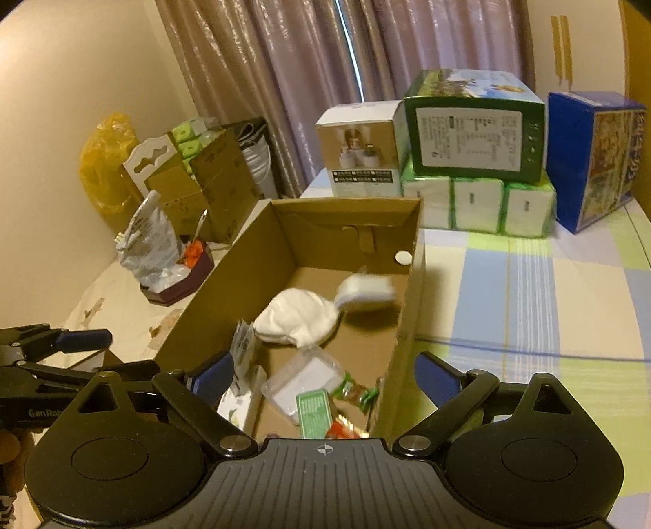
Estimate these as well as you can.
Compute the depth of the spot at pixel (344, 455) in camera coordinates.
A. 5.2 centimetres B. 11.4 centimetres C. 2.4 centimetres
A.
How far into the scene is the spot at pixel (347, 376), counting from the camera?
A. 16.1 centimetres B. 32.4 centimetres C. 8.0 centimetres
B.
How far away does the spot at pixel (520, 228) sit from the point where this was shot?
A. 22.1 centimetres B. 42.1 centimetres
B.
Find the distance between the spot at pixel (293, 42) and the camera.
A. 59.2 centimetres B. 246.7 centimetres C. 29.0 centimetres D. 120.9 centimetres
D.
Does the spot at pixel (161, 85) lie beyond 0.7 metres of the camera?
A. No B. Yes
B.
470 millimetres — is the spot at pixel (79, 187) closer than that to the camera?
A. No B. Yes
A.
